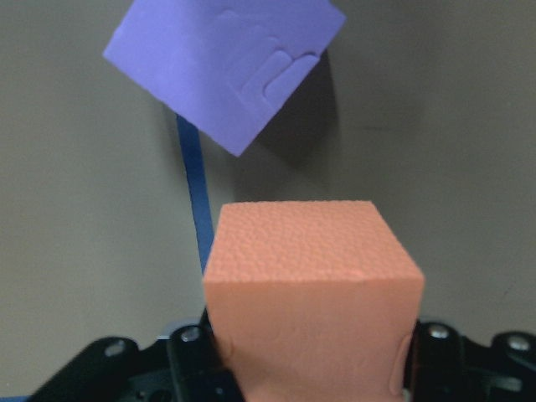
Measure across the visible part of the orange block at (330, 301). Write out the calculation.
Actual size ≈ 5.7 cm
Edge pixels: (207, 301), (419, 301)
Apparent size = 419 - 207 = 212 px
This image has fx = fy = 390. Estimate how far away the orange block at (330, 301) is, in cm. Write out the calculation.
Distance = focal length × actual size / apparent size = 390 × 5.7 / 212 = 10.5 cm
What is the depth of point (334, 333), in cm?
11.1
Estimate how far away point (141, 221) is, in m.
0.215
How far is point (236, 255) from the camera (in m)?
0.116
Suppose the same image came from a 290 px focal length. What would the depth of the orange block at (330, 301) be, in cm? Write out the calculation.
Distance = focal length × actual size / apparent size = 290 × 5.7 / 212 = 7.8 cm
